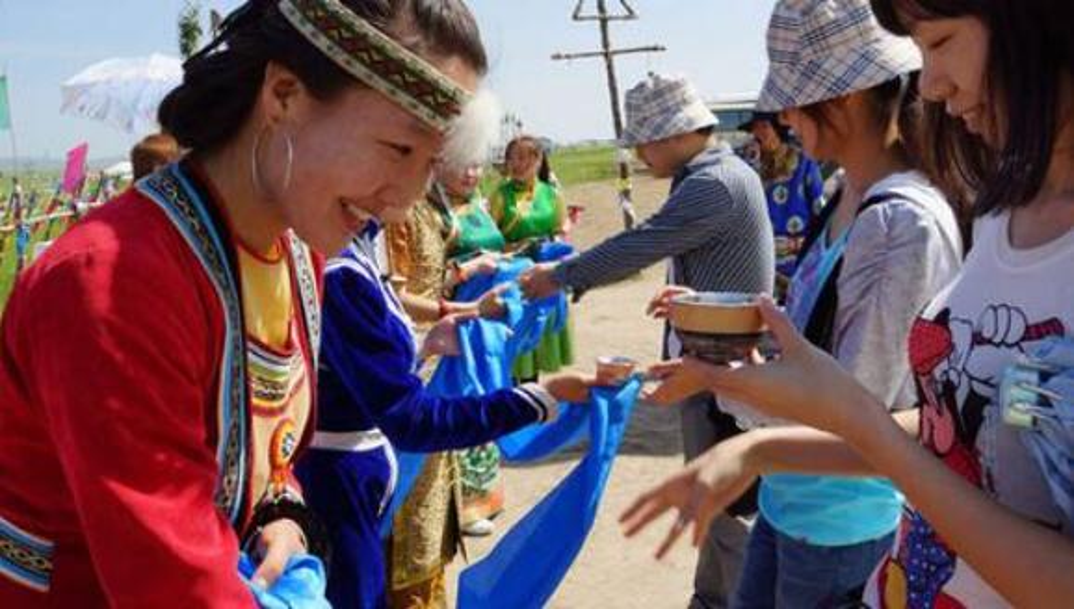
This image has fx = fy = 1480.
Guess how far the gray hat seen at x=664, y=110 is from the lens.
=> Approx. 4.7 metres.
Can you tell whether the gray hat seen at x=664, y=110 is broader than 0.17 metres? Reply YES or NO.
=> YES.
